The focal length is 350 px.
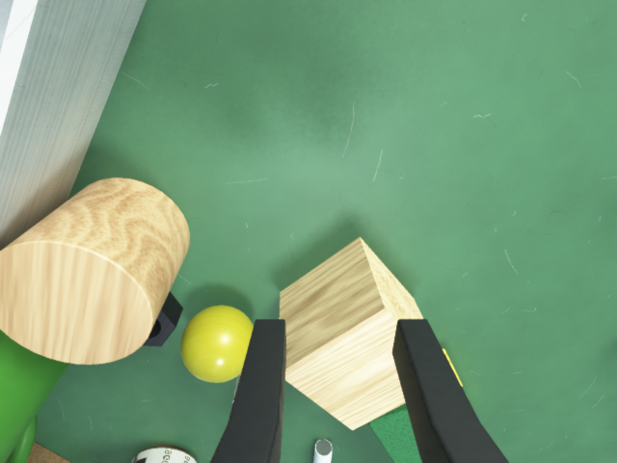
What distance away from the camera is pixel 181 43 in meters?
0.150

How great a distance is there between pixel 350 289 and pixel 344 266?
2.0 cm

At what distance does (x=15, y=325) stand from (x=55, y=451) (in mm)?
220

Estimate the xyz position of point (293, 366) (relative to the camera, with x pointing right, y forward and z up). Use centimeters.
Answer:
(-0.7, 16.3, -6.2)

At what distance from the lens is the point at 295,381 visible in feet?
0.551

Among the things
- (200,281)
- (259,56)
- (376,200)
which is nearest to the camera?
(259,56)

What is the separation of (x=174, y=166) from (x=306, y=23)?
0.295 feet

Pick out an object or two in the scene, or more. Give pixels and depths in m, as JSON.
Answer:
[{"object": "block", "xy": [346, 335], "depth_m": 0.155}, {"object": "cylinder", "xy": [93, 273], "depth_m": 0.130}, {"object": "ball", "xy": [216, 343], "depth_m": 0.186}]

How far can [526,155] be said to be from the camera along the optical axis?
0.182 m

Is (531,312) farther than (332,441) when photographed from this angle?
No

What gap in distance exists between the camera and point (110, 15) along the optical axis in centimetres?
12.2

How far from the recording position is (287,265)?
20.8 centimetres

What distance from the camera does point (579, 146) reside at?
0.594 feet

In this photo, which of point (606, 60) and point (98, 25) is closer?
point (98, 25)

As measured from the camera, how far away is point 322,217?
19.4 cm

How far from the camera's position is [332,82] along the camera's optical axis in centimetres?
16.1

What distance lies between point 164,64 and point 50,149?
0.058 metres

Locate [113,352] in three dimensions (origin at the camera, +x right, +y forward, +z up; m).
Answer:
(-0.082, 0.150, -0.051)
